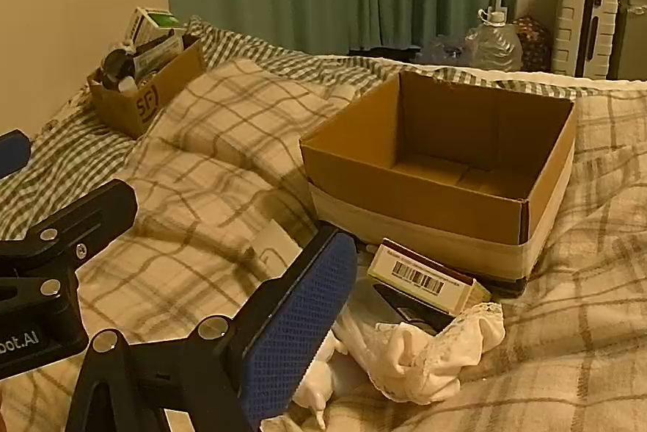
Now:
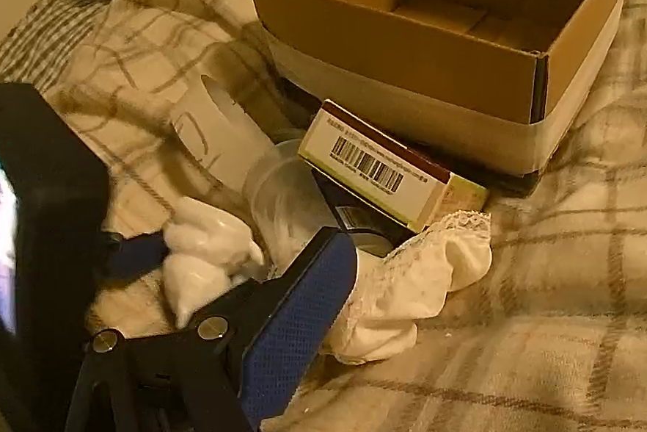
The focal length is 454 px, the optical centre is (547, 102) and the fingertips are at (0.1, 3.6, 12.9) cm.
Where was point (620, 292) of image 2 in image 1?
[588, 336]
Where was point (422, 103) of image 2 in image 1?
[438, 235]
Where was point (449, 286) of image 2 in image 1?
[481, 349]
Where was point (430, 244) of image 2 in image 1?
[468, 321]
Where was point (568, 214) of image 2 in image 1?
[550, 302]
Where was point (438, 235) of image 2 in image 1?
[472, 316]
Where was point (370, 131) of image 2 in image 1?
[416, 256]
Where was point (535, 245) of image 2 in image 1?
[532, 321]
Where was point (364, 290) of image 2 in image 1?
[432, 351]
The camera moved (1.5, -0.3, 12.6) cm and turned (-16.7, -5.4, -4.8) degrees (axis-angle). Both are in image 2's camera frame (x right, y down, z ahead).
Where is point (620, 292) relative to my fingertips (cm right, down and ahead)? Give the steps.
Match in image 1: (588, 336)
Lens distortion: too large to triangulate
Depth by eye ~ 16.4 cm
Right of the camera ~ 2.9 cm
Down from the camera ~ 7.4 cm
From the fingertips = (right, down, depth) - fingertips = (2.9, 7.4, 16.4) - (0.1, 3.6, 12.9) = (2.8, 3.8, 3.5) cm
Between the fingers? no
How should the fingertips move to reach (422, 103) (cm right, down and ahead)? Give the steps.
Match in image 1: (438, 235)
Lens distortion: small
Corrected for the turn = (438, 235) rotated by (16.7, 5.4, 4.8) degrees = (481, 91)
Disparity in x = 481 - 422 = 59 px
Pixels from centre = 481 - 547 = -66 px
Depth = (focal length * move right - pixels from centre * move ahead) / disparity = (454 * 1.5 - (-66) * 12.6) / 59 = (681 - (-831.6)) / 59 = 1512.6 / 59 = 25.6 cm
Right of the camera ~ -7.2 cm
Down from the camera ~ 0.0 cm
From the fingertips = (right, down, depth) - fingertips = (-7.2, 0.0, 25.6) - (0.1, 3.6, 12.9) = (-7.3, -3.6, 12.7) cm
Between the fingers? no
